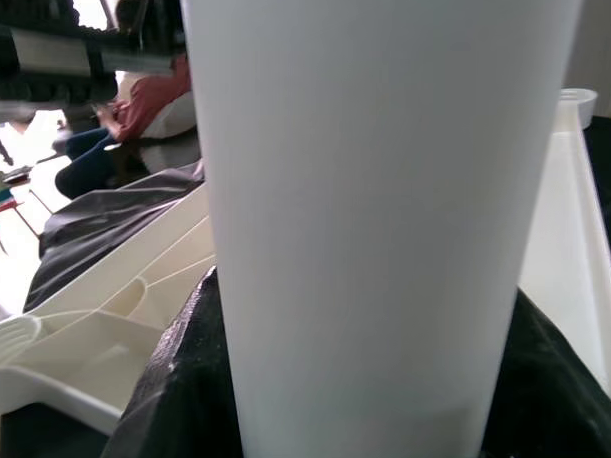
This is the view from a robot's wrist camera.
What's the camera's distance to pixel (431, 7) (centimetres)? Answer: 4.2
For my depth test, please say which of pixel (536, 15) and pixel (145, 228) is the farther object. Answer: pixel (145, 228)
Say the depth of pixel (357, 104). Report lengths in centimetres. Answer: 4.5
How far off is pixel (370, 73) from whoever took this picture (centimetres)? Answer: 4.4
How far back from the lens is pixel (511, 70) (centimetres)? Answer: 4.6
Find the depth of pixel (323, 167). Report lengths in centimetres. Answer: 4.8
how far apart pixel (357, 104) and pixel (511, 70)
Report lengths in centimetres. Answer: 1.8
